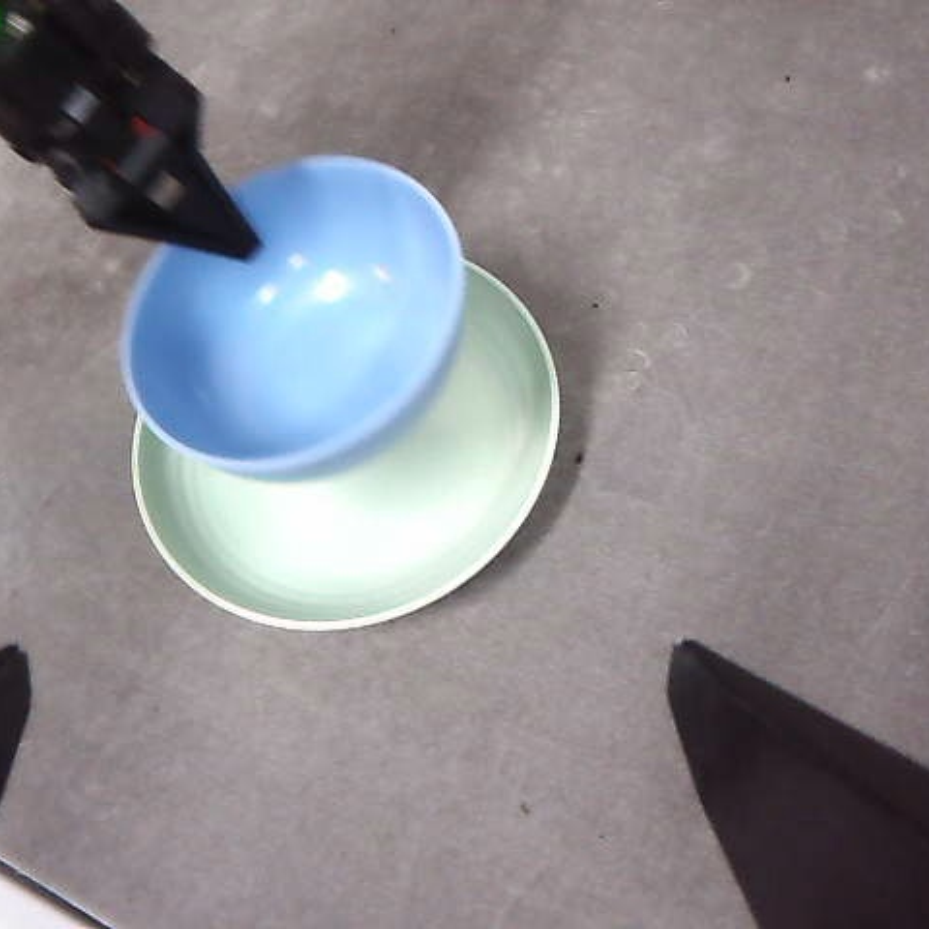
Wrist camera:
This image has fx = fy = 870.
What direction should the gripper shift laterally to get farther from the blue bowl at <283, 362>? right
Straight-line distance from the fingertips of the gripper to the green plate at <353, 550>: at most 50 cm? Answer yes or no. yes
